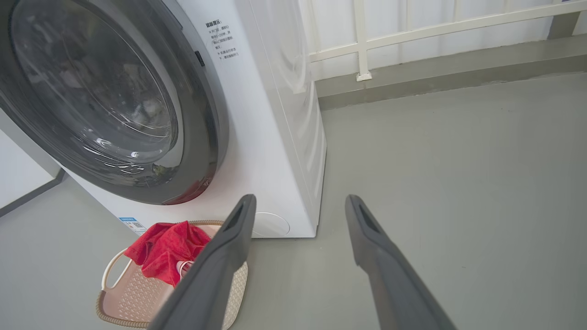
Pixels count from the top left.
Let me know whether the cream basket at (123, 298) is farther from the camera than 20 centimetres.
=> Yes
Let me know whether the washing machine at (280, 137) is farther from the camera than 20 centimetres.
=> Yes
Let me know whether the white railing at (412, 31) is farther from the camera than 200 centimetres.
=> No
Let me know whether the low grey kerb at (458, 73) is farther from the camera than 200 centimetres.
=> No
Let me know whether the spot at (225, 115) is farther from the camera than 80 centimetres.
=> No
